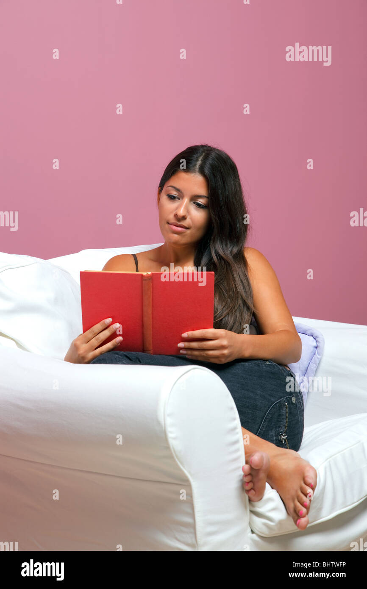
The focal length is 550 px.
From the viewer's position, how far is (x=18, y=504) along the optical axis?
3.68ft

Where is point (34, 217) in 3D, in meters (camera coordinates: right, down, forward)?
(-0.65, -0.34, 2.41)

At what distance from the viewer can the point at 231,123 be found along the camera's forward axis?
9.11ft

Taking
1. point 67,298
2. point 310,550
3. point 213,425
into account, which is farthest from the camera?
point 67,298

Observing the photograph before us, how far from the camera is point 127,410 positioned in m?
0.83

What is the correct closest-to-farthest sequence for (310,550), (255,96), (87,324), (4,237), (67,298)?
1. (310,550)
2. (87,324)
3. (67,298)
4. (4,237)
5. (255,96)

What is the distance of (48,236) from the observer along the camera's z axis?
8.02ft

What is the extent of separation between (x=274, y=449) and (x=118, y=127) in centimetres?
187

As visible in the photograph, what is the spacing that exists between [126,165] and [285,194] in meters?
0.90

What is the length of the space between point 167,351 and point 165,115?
1.69 metres

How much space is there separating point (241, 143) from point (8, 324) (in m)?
1.86

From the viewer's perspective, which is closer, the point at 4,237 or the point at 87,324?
the point at 87,324

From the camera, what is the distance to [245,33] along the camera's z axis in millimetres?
2756

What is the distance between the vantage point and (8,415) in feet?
3.16

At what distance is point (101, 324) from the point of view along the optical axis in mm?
1217

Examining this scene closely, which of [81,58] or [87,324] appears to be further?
[81,58]

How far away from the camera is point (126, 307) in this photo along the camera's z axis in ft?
3.95

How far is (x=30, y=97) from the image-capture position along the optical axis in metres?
2.36

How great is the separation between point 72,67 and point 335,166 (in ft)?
4.91

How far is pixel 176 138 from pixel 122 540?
81.0 inches

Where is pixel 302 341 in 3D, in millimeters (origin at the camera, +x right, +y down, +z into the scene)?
(358, 142, 1655)

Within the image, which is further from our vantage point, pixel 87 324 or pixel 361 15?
pixel 361 15

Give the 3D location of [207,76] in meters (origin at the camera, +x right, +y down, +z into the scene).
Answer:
(0.12, -1.07, 2.70)
